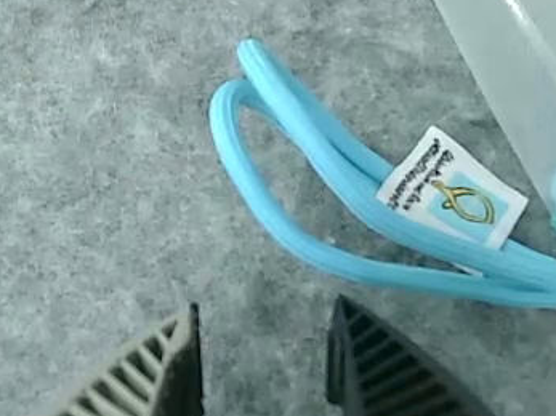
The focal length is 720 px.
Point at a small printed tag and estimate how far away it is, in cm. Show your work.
Pixel: (443, 189)
Edge pixels: (404, 160), (506, 239)
Apparent span = √((506 - 404)² + (239 - 160)²) = 129 px
Physical span ≈ 2.9 cm
Depth = focal length × physical span / apparent span = 720 × 2.9 / 129 = 16.2 cm
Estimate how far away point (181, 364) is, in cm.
11.3
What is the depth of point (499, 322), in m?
0.160
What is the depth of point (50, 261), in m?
0.175
